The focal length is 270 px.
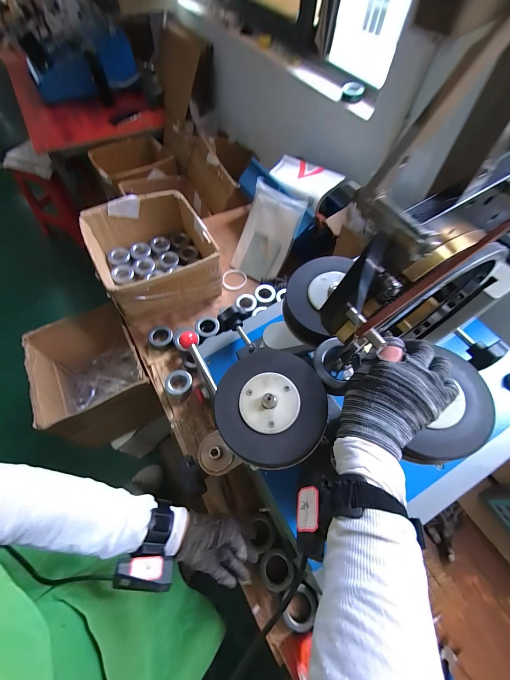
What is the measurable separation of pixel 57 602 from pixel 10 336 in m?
2.080

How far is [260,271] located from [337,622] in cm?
86.0

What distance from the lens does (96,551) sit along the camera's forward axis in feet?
1.093

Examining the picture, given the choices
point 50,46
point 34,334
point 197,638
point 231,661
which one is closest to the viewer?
point 197,638

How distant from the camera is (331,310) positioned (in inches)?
11.29

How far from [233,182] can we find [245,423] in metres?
1.011

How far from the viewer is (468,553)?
1.947 ft

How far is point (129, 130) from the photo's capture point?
121.2cm

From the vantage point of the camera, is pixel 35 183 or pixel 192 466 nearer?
pixel 192 466

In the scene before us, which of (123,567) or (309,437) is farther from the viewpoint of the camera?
(123,567)

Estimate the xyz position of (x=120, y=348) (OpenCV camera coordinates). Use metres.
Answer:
(-0.486, 0.031, 0.983)

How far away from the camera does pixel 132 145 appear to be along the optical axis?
1.228m

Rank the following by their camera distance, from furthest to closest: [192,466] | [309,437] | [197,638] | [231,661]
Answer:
[231,661], [197,638], [192,466], [309,437]

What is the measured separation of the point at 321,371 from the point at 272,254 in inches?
25.66

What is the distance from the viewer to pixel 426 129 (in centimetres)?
11.7

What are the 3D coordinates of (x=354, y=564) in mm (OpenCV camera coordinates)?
(70, 158, 192)

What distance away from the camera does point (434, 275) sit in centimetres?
25.1

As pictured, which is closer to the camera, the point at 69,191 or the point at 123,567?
the point at 123,567

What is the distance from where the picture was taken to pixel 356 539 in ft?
0.666

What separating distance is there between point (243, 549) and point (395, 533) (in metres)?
0.308

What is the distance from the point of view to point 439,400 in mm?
271

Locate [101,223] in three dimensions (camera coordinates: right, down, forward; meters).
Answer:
(-0.458, -0.348, 0.816)

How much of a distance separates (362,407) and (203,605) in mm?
687
